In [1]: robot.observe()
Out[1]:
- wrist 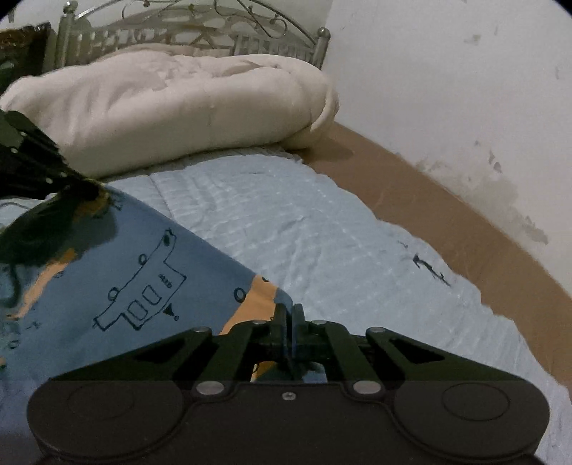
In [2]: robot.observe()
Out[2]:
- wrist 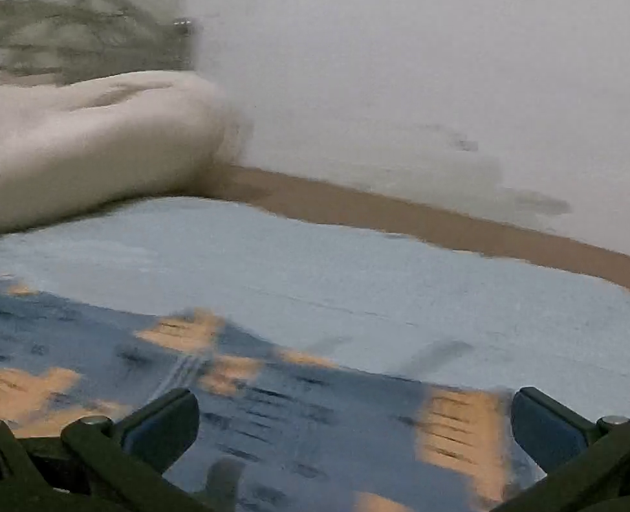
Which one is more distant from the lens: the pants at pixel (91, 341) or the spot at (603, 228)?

spot at (603, 228)

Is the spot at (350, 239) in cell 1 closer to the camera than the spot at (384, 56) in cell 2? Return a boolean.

True

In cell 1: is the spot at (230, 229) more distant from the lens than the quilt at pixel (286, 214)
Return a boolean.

False

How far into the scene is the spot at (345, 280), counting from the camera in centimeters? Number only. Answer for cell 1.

31.3

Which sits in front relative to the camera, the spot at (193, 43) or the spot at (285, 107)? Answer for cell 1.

spot at (285, 107)

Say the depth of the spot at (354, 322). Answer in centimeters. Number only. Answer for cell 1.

26.4

